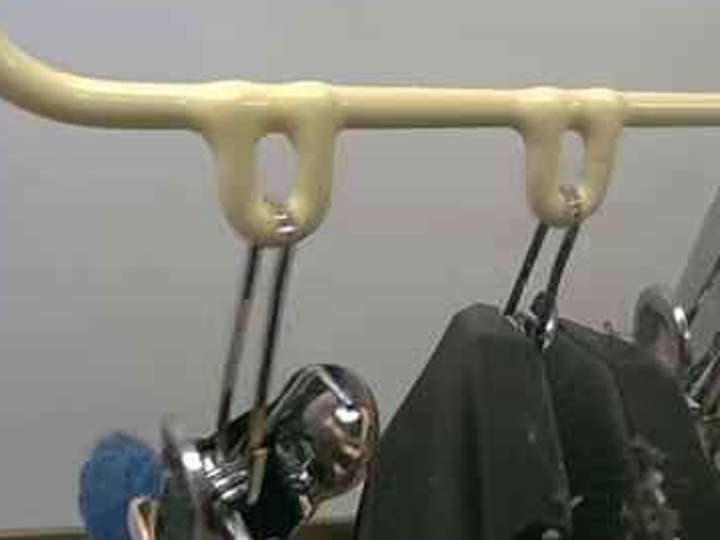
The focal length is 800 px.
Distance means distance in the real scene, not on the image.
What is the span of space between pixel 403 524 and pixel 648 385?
0.030 meters

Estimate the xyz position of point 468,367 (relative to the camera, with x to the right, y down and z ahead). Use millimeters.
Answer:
(11, 9, 77)

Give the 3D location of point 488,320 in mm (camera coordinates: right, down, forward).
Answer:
(14, 6, 89)

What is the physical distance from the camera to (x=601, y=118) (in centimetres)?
11.3

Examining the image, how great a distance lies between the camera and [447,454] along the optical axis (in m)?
0.068

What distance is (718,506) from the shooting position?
6.4cm

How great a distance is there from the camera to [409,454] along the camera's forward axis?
0.070 metres

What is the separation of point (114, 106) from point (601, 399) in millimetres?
63

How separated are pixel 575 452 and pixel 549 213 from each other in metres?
0.052

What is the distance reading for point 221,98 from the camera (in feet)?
0.330

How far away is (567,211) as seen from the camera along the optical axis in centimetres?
11.7

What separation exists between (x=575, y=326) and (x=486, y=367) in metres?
0.022

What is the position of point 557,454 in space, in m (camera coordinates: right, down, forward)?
(0.017, 0.016, 0.068)

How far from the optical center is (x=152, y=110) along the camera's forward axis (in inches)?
3.88

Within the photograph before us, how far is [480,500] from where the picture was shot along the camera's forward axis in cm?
6.3

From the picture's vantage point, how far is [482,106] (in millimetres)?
107
